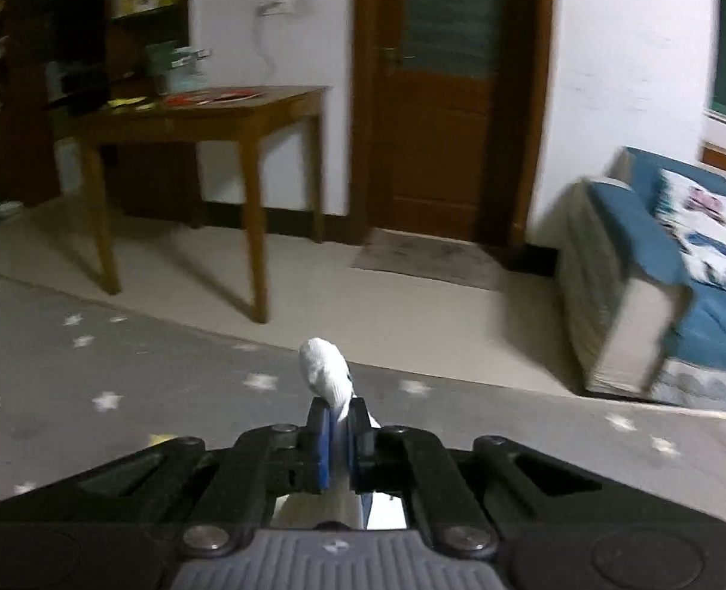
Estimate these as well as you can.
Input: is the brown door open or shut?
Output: shut
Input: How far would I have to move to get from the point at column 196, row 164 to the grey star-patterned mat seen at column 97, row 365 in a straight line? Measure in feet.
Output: It's about 6.8 feet.
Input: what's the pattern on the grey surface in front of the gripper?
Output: It has pale star shapes scattered over the grey.
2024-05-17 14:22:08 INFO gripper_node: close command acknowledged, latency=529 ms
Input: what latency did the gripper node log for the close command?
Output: The logged latency was 529 ms.
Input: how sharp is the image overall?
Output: It's a bit soft and blurry, especially in the background.
